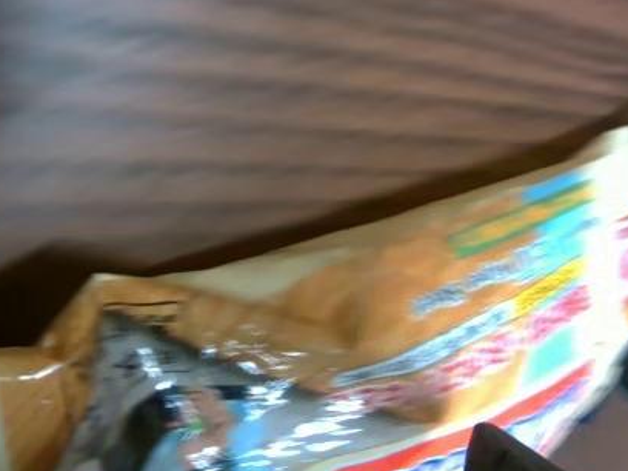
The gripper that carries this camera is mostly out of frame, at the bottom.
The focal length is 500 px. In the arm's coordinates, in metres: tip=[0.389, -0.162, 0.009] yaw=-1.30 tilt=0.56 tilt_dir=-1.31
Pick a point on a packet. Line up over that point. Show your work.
Packet: pixel (239, 408)
Going straight down, the gripper lands at: (247, 450)
Error right in the picture ≈ -0.003 m
Error up in the picture ≈ 0.013 m
Picture right, in the arm's axes = (cos(yaw), sin(yaw)) = (cos(-1.30), sin(-1.30)) = (0.267, -0.964)
Picture up, in the arm's axes = (-sin(yaw), cos(yaw)) = (0.964, 0.267)
Move = error right · picture right + error up · picture up = -0.003 · (0.267, -0.964) + 0.013 · (0.964, 0.267) = (0.012, 0.006) m
Target = tip + move = (0.389, -0.162) + (0.012, 0.006) = (0.401, -0.156) m
Length of the move = √(0.012² + 0.006²) = 0.013 m
Lined up before moving (within 0.02 m)? 0.013 < 0.02, so yes
